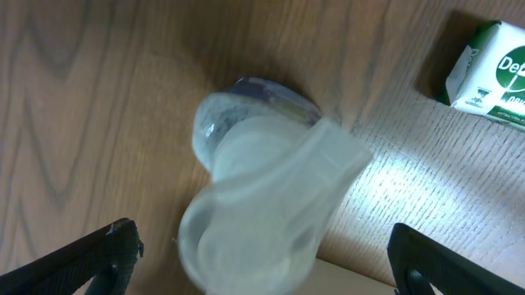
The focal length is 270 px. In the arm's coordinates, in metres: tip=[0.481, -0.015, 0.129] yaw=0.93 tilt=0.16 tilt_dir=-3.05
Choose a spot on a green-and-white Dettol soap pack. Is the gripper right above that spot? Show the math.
Green-and-white Dettol soap pack: pixel (486, 80)
Going straight down, the gripper lands at: (279, 138)
Gap right in the picture ~ 0.133 m
Gap up in the picture ~ 0.052 m
Picture right, in the arm's axes = (cos(yaw), sin(yaw)) = (cos(0.93), sin(0.93)) = (0.598, 0.802)
Picture up, in the arm's axes = (-sin(yaw), cos(yaw)) = (-0.802, 0.598)
Move = gap right * picture right + gap up * picture up = 0.133 * (0.598, 0.802) + 0.052 * (-0.802, 0.598) = (0.038, 0.138) m
Target = tip + move = (0.481, -0.015) + (0.038, 0.138) = (0.519, 0.123) m
Length of the move = sqrt(0.038**2 + 0.138**2) = 0.143 m
Lined up (within 0.02 m)? 0.143 >= 0.02, so no
